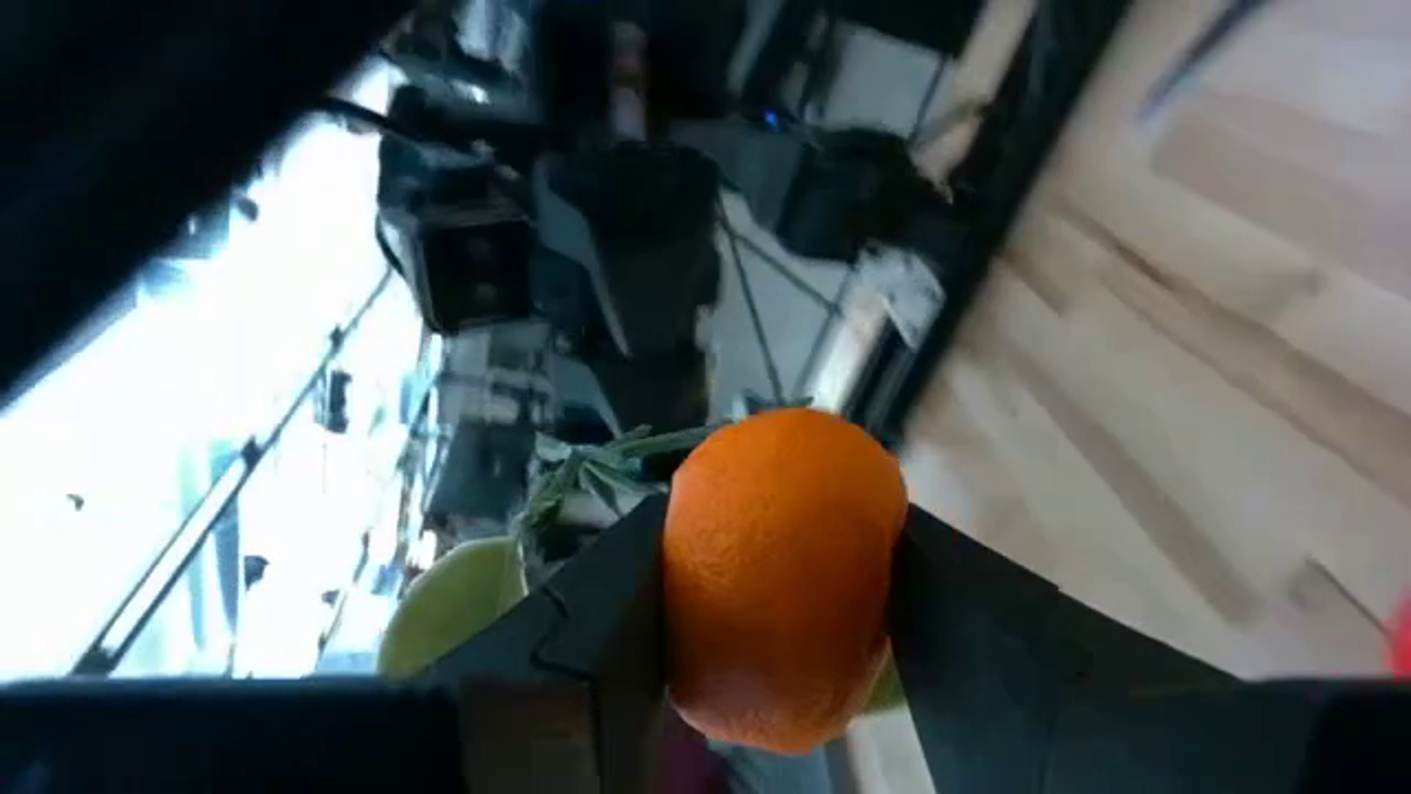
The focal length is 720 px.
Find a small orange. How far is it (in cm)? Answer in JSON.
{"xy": [785, 510], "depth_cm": 8.5}
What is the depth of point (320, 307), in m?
4.063
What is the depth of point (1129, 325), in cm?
35.9
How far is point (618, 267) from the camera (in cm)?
20.6
